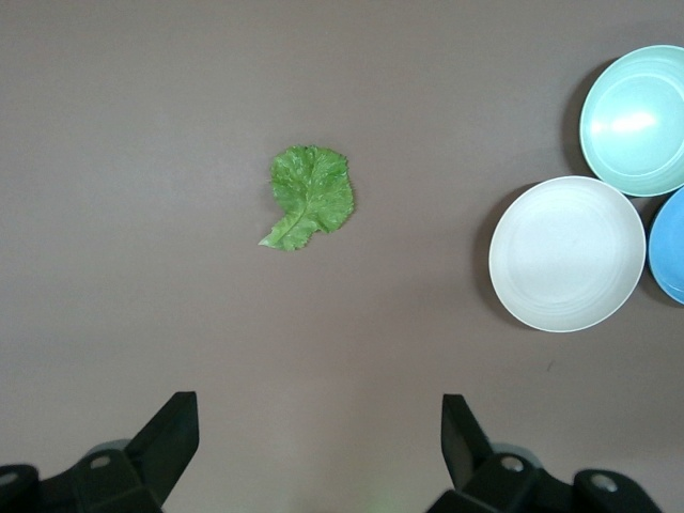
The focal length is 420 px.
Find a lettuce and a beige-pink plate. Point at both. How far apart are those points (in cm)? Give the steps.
Lettuce: pixel (310, 197), depth ~ 59.6 cm
Beige-pink plate: pixel (568, 254), depth ~ 61.1 cm
Offset in the image plane ~ 38.9 cm
Depth offset = 61.1 - 59.6 = 1.5 cm
Straight-line distance = sqrt(offset in the image plane**2 + depth offset**2) = sqrt(38.9**2 + 1.5**2) = 38.9 cm
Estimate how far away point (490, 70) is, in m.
0.578
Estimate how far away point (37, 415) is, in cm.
65.4
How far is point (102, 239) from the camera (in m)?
0.611
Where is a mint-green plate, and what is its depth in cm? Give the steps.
Location: (636, 105)
Edge pixels: (631, 52), (631, 195)
Apparent size = 195 - 52 = 143 px
True size ~ 19.1 cm
Depth = focal length * true size / apparent size = 420 * 19.1 / 143 = 56.1 cm
